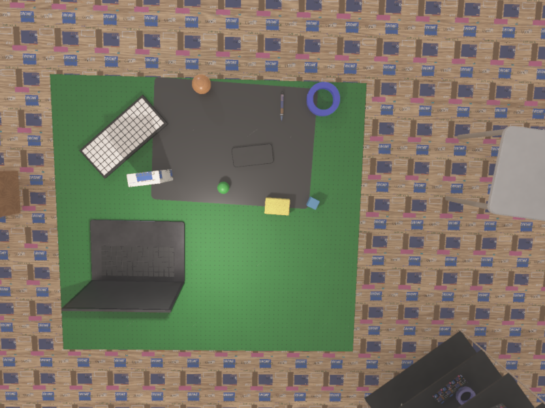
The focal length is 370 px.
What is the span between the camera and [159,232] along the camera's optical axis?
1.332 meters

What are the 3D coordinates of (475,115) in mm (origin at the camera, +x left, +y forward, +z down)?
(-1235, 2219, -540)

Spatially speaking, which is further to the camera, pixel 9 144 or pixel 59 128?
pixel 9 144

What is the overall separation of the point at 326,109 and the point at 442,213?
138.8 centimetres

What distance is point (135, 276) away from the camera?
53.12 inches

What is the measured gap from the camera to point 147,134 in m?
1.284

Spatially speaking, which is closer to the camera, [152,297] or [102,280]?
[152,297]

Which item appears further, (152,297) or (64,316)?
(64,316)

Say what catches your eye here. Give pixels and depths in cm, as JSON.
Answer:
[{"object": "sponge", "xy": [277, 206], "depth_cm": 131.1}, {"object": "laptop", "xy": [133, 266], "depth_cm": 134.4}, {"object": "ball", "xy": [223, 188], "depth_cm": 128.7}]

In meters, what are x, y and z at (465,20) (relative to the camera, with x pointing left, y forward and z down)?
(-1.137, 2.151, -1.081)

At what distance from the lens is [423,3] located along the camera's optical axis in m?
2.133

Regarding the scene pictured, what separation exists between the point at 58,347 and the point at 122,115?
1817 millimetres

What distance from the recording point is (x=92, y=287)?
4.231 feet

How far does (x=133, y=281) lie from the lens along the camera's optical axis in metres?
1.341

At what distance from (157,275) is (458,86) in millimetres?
2010

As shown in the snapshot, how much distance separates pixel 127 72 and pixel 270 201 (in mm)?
1405

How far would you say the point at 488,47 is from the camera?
2.173 meters

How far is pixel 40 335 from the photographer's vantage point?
2.314 m
